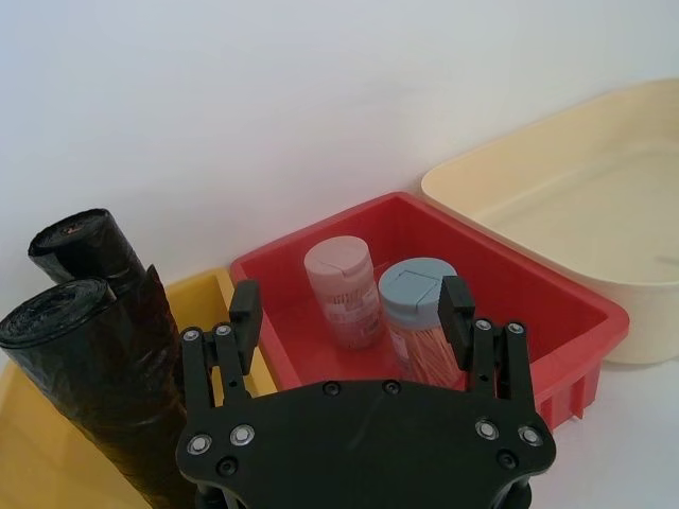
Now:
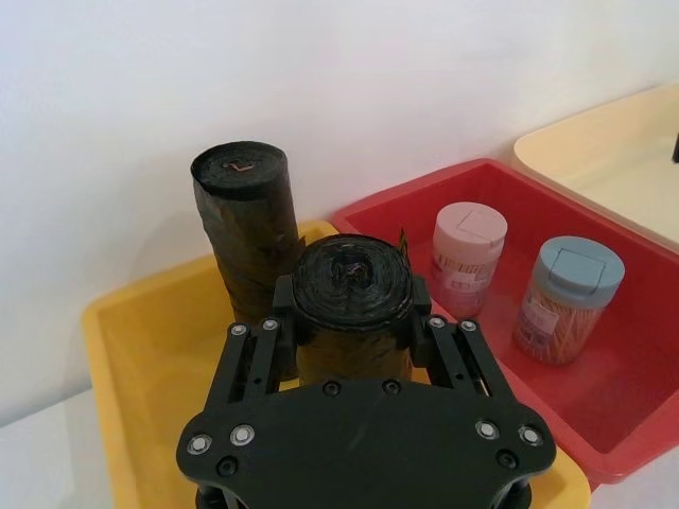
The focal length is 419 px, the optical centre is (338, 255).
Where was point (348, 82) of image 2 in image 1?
[209, 147]
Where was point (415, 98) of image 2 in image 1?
[290, 149]
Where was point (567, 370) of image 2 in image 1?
hidden
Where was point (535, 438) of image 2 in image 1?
on the gripper
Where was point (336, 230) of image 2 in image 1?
[231, 278]
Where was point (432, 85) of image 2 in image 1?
[306, 135]
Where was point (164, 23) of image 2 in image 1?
[19, 132]
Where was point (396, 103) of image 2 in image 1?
[269, 157]
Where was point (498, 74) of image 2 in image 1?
[385, 114]
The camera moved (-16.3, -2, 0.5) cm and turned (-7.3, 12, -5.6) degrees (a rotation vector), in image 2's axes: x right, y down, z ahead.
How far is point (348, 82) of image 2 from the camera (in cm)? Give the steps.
In image 1: (209, 147)
Lens distortion: small
Corrected for the turn = (209, 147) rotated by (7.3, -12, 5.6) degrees = (112, 56)
Parallax in x = 112 - 348 = -236 px
Pixels from centre = 112 - 338 = -226 px
Depth = (focal length * move right - pixels from centre * move ahead) / parallax = (419 * (-16.3) - (-226) * 0.5) / (-236) = (-6829.7 - (-113)) / (-236) = -6716.7 / (-236) = 28.5 cm
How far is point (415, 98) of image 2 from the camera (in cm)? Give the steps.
In image 1: (290, 149)
Lens distortion: small
Corrected for the turn = (290, 149) rotated by (7.3, -12, 5.6) degrees = (208, 74)
Parallax in x = 208 - 415 = -207 px
Pixels from centre = 208 - 338 = -130 px
Depth = (focal length * move right - pixels from centre * move ahead) / parallax = (419 * (-16.3) - (-130) * 0.5) / (-207) = (-6829.7 - (-65)) / (-207) = -6764.7 / (-207) = 32.7 cm
